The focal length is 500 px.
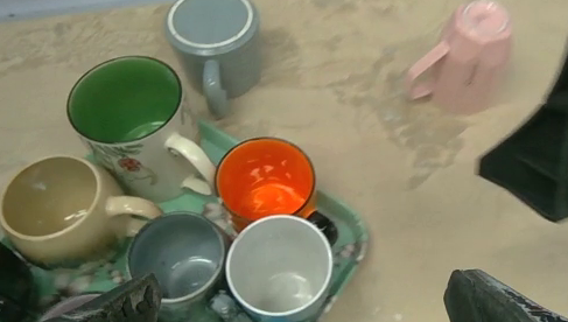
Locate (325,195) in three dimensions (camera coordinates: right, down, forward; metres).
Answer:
(0.044, 0.036, 0.511)

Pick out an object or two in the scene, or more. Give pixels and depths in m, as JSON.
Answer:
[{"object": "pink mug", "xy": [462, 53], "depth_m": 0.508}]

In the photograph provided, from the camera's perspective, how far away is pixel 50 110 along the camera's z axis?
619mm

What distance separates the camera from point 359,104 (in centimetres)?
59.5

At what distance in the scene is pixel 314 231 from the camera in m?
0.395

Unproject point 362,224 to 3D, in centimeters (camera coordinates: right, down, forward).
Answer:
(8.0, 6.4, 49.7)

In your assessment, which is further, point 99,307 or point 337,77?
point 337,77

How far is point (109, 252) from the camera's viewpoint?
473mm

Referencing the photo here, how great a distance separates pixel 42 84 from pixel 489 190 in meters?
0.536

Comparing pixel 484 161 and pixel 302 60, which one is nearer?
pixel 484 161

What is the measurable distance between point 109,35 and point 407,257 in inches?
18.38

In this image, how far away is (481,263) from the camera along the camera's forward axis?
48.1 cm

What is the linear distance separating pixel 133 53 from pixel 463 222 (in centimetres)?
44.9

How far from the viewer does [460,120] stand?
1.880 feet

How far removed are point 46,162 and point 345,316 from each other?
30.4 cm

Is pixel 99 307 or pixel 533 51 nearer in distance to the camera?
pixel 99 307

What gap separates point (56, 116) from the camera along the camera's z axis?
2.015 ft

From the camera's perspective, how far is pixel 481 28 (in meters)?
0.498
